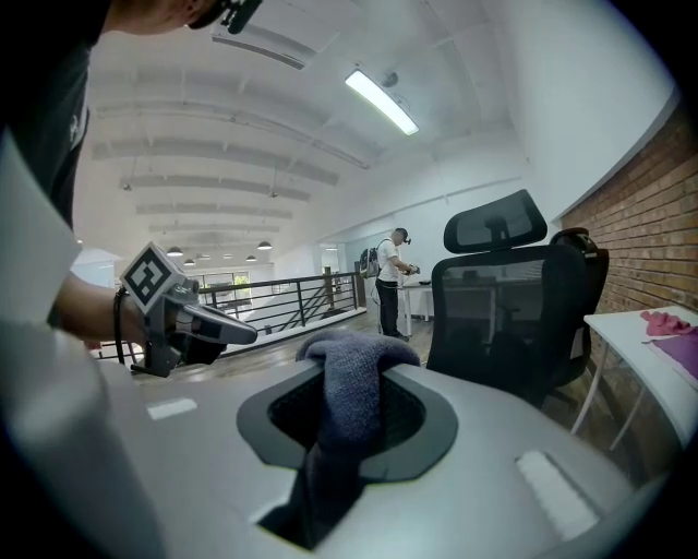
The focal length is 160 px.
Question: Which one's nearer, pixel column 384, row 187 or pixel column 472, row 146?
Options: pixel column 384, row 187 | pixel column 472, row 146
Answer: pixel column 472, row 146

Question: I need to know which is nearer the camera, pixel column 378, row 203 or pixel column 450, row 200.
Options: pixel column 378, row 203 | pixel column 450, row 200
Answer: pixel column 450, row 200

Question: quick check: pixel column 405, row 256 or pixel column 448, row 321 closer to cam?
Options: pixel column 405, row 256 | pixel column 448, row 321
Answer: pixel column 448, row 321

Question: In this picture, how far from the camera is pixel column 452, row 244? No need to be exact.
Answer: 2 feet

